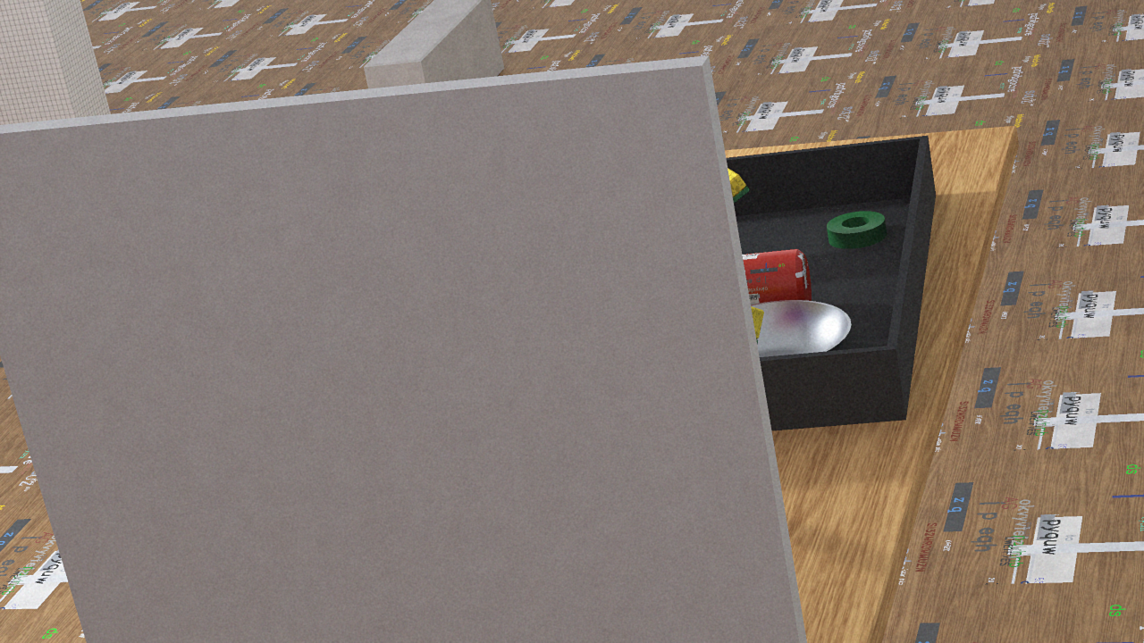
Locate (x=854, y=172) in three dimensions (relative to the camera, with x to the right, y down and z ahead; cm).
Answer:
(33.4, -17.6, 279.8)

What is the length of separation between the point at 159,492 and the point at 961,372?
7.715ft

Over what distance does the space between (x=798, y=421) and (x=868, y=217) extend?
0.493m

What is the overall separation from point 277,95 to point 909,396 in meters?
4.086

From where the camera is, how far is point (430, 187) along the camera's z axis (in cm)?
155.7

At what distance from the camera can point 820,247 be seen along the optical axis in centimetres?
270.4

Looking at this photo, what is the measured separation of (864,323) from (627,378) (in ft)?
3.102

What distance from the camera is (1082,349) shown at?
3872 mm

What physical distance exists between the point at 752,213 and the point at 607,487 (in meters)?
1.265

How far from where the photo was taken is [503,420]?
1.616 m

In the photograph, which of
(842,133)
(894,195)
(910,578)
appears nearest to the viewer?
(894,195)

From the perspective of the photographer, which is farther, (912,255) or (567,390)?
(912,255)

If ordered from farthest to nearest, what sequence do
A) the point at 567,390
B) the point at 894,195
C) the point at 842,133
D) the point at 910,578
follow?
1. the point at 842,133
2. the point at 910,578
3. the point at 894,195
4. the point at 567,390

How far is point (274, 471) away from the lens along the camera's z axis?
1684 millimetres

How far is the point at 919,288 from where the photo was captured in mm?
2503

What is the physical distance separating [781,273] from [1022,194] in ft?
7.132

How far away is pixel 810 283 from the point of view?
2.546 m

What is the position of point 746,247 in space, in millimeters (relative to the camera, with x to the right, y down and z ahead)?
(202, -85, 2746)

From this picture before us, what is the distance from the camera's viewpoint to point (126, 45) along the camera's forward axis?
6984 mm

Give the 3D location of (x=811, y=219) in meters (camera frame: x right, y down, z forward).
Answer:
(0.283, -0.121, 2.792)

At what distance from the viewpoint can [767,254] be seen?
252.0 centimetres
